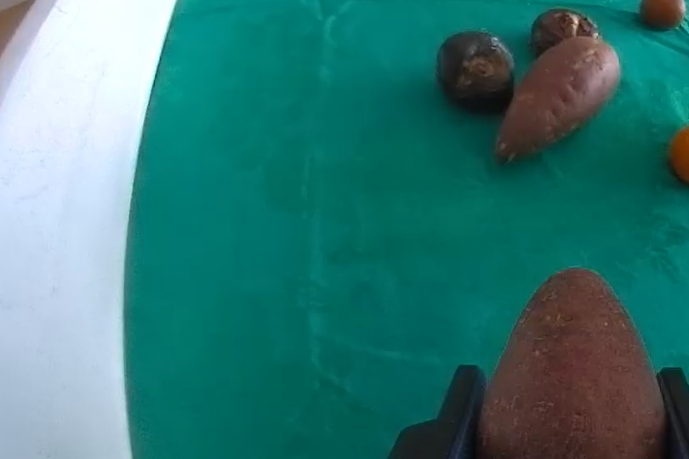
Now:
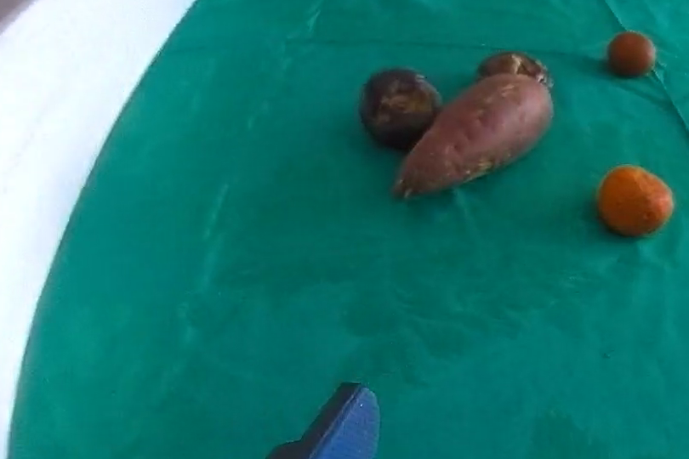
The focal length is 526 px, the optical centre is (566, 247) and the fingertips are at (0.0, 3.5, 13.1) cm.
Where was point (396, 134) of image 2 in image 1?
[478, 97]
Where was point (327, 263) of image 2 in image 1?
[442, 232]
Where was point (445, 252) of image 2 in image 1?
[549, 212]
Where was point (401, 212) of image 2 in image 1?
[499, 175]
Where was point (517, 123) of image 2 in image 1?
[601, 87]
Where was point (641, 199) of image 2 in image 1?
out of view
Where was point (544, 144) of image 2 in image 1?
[607, 100]
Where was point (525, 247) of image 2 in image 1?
[617, 203]
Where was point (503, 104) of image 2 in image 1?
[588, 69]
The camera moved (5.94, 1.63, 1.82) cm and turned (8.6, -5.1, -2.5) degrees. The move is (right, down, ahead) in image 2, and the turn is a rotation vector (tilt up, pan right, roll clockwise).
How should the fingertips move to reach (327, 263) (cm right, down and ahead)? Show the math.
In image 1: (442, 232)
Lens distortion: too large to triangulate
Estimated depth ~ 18.3 cm
Right of the camera ~ -9.0 cm
Down from the camera ~ 0.6 cm
From the fingertips = (right, down, depth) - fingertips = (-9.0, 0.6, 18.3) - (0.0, 3.5, 13.1) = (-9.0, -2.9, 5.2) cm
Between the fingers? no
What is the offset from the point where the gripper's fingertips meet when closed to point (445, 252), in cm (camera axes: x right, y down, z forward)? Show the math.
In image 1: (549, 212)
Lens distortion: small
Corrected for the turn = (549, 212) rotated by (-8.6, 5.1, 2.5) degrees = (596, 291)
Parallax in x = 596 - 445 = 151 px
Pixels from centre = 596 - 566 = 30 px
Depth = (focal length * move right - pixels from centre * move ahead) / parallax = (526 * 5.94 - 30 * 1.82) / 151 = (3124.44 - 54.6) / 151 = 3069.84 / 151 = 20.3 cm
Right of the camera = (x - centre x) * depth / focal length = (445 - 566) * 20.3 / 526 = -4.7 cm
Down from the camera = (y - centre y) * depth / focal length = (252 - 247) * 20.3 / 526 = 0.2 cm
From the fingertips = (right, down, depth) - fingertips = (-4.7, 0.2, 20.3) - (0.0, 3.5, 13.1) = (-4.7, -3.3, 7.2) cm
Between the fingers? no
